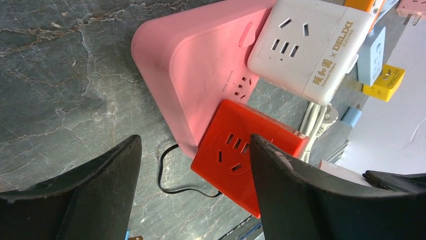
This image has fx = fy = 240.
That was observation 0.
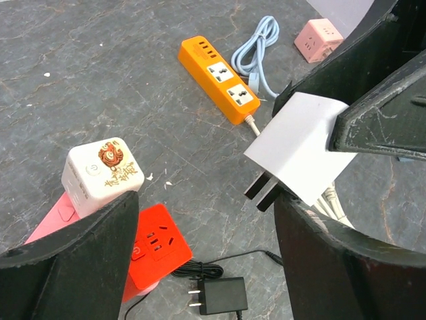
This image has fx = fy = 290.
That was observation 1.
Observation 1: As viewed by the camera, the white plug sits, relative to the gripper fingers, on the left.
